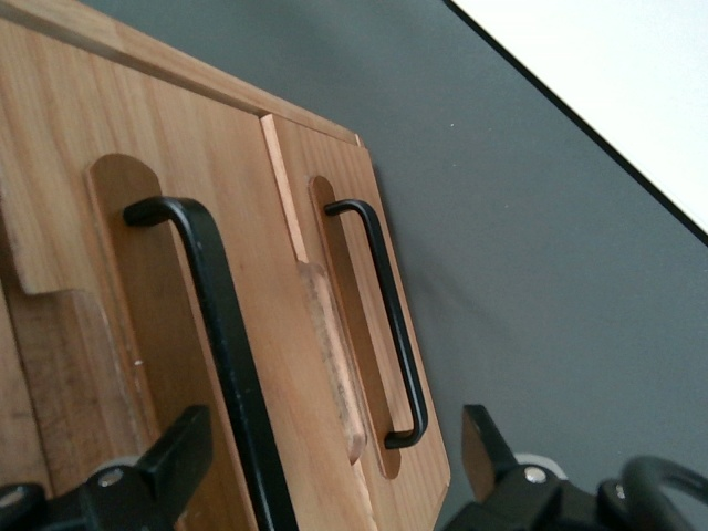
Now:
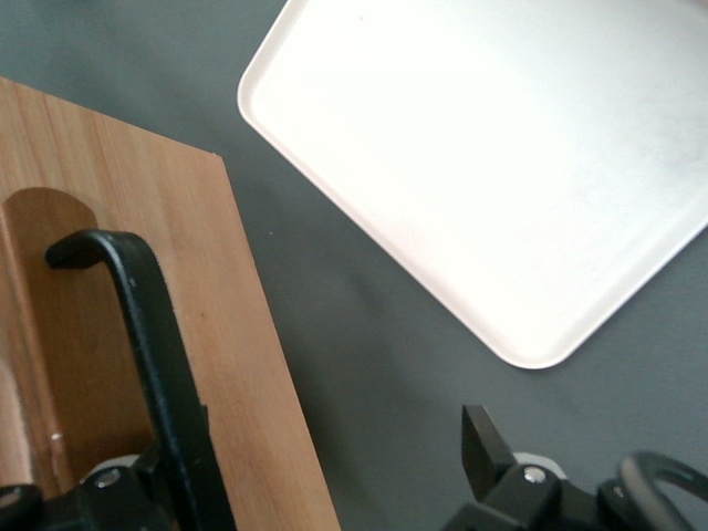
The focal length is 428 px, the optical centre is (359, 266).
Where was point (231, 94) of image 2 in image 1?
out of view
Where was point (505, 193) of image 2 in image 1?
out of view
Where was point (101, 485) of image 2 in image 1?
on the gripper
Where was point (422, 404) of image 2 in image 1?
[623, 318]
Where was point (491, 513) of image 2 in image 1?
on the gripper
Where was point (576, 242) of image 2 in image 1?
out of view
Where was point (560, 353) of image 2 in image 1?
out of view
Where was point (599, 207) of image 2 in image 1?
out of view
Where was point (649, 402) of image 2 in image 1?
out of view
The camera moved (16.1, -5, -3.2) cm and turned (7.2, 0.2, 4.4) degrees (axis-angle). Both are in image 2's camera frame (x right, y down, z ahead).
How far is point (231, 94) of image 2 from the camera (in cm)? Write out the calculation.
Same point in image 1: out of view, so can't triangulate
Depth ≈ 43.6 cm
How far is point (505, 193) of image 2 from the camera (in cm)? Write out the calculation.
Same point in image 1: out of view, so can't triangulate
Depth ≈ 33.0 cm
